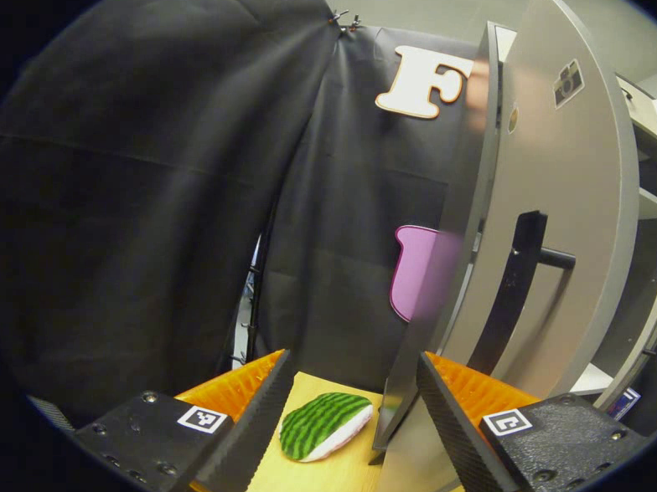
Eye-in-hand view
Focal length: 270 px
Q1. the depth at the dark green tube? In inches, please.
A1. Not visible

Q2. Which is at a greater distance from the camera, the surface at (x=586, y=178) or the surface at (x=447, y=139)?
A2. surface at (x=447, y=139)

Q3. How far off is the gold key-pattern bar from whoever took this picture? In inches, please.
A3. No gold key-pattern bar in view

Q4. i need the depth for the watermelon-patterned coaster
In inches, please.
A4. 16.4

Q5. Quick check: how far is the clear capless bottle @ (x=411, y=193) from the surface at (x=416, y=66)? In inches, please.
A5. No clear capless bottle visible

